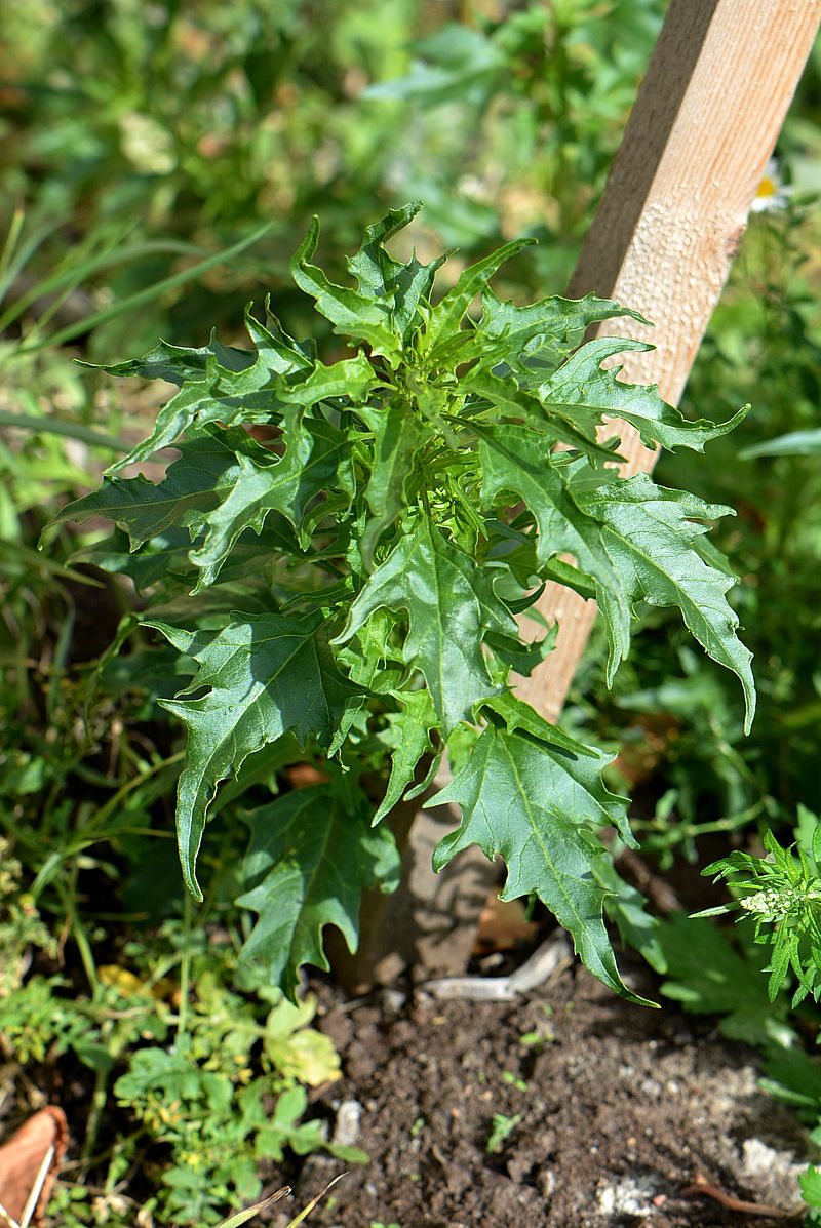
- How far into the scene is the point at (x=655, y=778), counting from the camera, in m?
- 0.953 meters.
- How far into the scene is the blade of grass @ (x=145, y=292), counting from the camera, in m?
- 0.858 meters.
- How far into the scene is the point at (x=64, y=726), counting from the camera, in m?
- 0.855 meters.
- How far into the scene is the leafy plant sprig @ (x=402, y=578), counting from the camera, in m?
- 0.589 meters.
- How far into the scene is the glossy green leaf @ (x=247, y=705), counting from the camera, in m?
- 0.618 meters.
